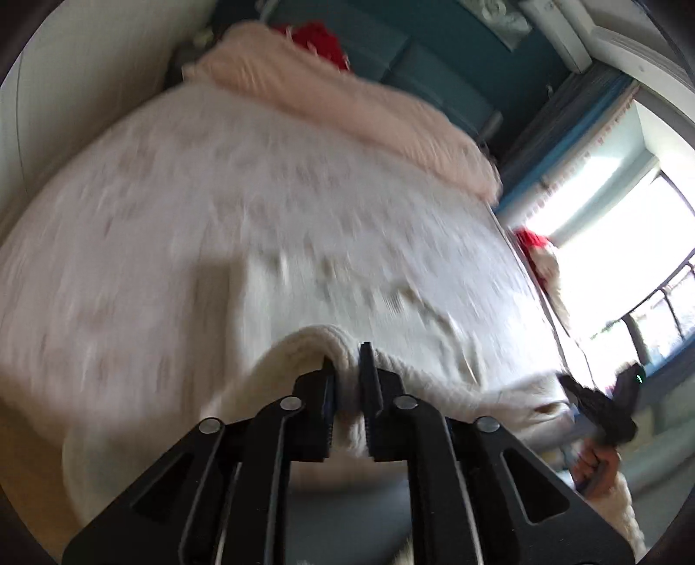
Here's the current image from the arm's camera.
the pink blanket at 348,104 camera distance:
33.5 inches.
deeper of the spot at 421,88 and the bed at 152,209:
The spot at 421,88.
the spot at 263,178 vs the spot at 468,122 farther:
The spot at 468,122.
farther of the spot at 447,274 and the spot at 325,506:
The spot at 447,274.
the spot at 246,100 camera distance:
27.3 inches.
